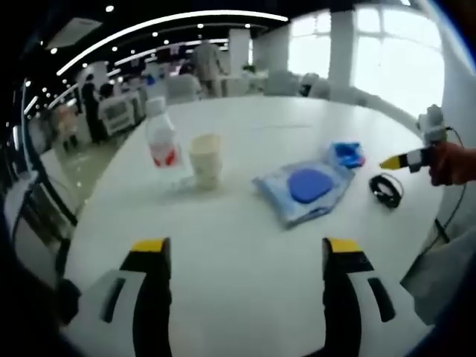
Operator: Judging by the image, how wide do you think the cup is?
Robot: Best guess: 5.0 centimetres.
Operator: The cup is how far from the camera?
Robot: It's about 25.5 centimetres away.
Operator: How long do you think the cup is?
Robot: Somewhere around 10.5 centimetres.
